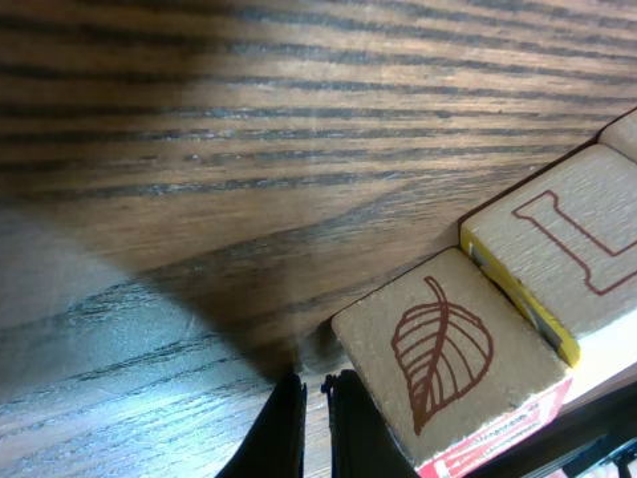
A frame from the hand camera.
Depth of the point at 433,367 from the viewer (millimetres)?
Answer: Approximately 76 mm.
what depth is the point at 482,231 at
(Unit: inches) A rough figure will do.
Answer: Approximately 3 in.
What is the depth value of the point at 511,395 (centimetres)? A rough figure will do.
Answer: Approximately 7 cm.
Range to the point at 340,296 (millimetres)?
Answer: Approximately 81 mm.
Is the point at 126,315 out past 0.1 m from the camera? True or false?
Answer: False.
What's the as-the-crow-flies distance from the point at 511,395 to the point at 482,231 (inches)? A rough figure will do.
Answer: Approximately 1 in.
